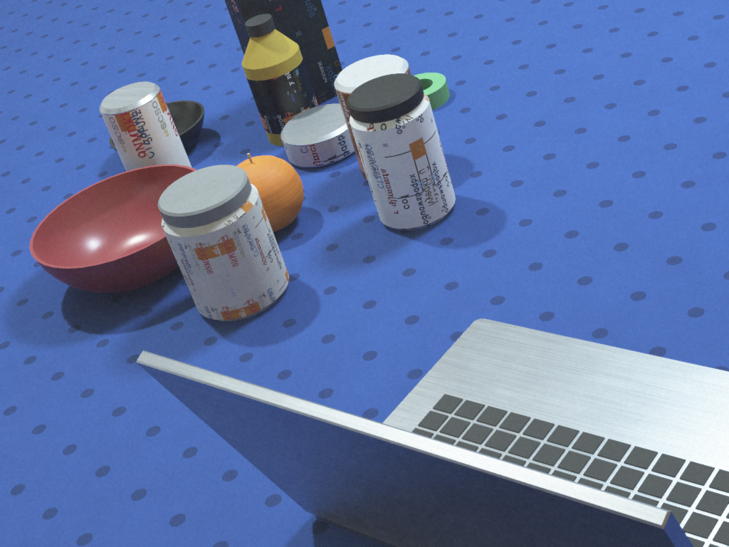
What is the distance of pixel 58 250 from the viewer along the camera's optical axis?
3.809ft

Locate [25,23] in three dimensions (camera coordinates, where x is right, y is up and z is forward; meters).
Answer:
(-0.568, 0.419, 1.969)

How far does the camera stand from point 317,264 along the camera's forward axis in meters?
1.07

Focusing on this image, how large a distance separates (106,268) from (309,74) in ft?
1.32

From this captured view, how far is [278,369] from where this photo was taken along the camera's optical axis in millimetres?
955

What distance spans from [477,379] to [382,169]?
0.26m

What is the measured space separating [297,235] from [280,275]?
101mm

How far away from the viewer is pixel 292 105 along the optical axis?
1.27 m

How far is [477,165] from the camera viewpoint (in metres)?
1.14

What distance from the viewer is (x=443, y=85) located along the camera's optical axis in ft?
4.18

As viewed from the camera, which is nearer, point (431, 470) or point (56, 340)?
point (431, 470)

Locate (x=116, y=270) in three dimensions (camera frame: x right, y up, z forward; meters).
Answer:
(-0.224, 0.003, 1.060)

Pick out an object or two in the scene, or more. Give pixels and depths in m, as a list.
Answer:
- can (317, 137): 1.212 m
- laptop (507, 415): 0.813 m

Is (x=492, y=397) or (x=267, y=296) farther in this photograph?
(x=267, y=296)

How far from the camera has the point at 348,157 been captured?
1233mm

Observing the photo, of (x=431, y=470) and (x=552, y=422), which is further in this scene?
(x=552, y=422)

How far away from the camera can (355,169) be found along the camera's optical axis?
120.6 cm

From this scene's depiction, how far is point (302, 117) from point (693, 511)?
693 mm
